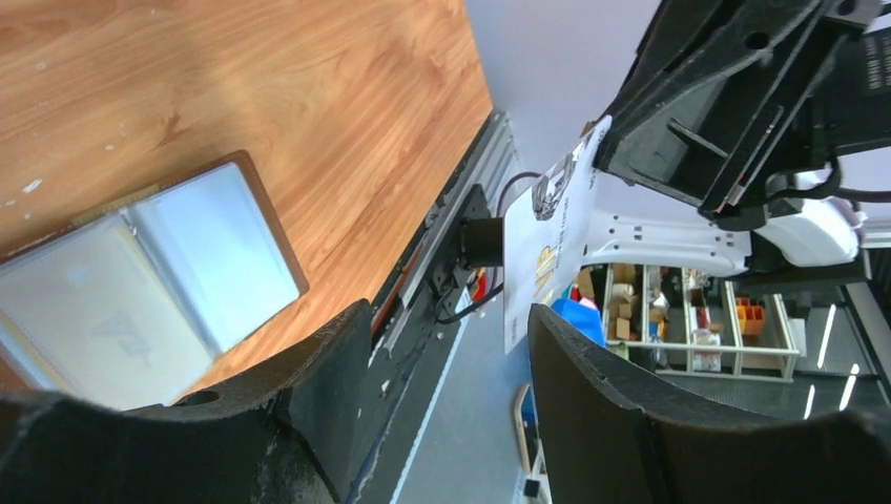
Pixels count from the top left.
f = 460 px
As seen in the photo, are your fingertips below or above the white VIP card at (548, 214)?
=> The fingertips appear below the white VIP card at (548, 214) in the photo.
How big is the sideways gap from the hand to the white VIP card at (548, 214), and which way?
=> My estimate is 1.3 inches right.
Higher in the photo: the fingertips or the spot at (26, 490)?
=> The fingertips are higher in the photo.
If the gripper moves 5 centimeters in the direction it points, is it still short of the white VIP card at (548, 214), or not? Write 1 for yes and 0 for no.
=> 0
